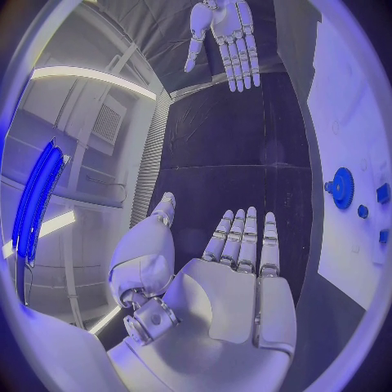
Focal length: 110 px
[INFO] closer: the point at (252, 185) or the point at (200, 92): The point at (252, 185)
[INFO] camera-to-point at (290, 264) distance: 50cm
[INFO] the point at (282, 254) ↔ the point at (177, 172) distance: 97cm
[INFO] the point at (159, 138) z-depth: 127cm
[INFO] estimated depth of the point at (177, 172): 101cm
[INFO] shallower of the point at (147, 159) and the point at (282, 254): The point at (282, 254)
